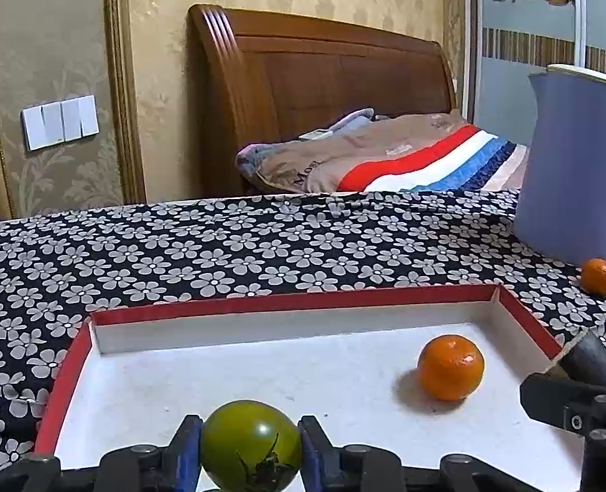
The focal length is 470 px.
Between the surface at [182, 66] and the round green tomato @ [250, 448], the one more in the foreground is the round green tomato @ [250, 448].
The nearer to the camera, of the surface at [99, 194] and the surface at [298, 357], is the surface at [298, 357].
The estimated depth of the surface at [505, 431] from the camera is 256 millimeters.
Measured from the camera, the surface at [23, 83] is 784 millimeters away.
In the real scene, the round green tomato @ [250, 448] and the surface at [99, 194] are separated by 1010 millimeters, point to point.
